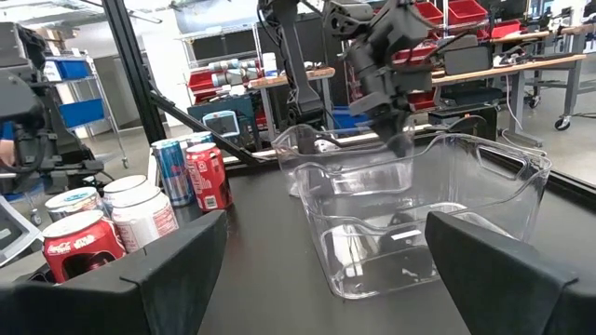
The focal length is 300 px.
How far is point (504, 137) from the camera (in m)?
2.664
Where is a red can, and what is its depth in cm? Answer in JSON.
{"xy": [84, 246], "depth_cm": 29.6}
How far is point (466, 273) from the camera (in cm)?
8.5
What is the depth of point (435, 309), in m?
0.287
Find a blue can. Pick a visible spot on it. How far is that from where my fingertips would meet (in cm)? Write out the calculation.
Where the fingertips would meet: pixel (326, 221), depth ≈ 10.9 cm
Blue can: pixel (169, 154), depth ≈ 59.9 cm
Ahead = object depth − fingertip depth = 59.9 − 10.9 = 49.0 cm
Right of the fingertips ≈ -26.8 cm
Down from the fingertips ≈ -5.1 cm
Straight-line distance = √(ahead² + right² + down²) = √(49.0² + (-26.8)² + (-5.1)²) = 56.1 cm
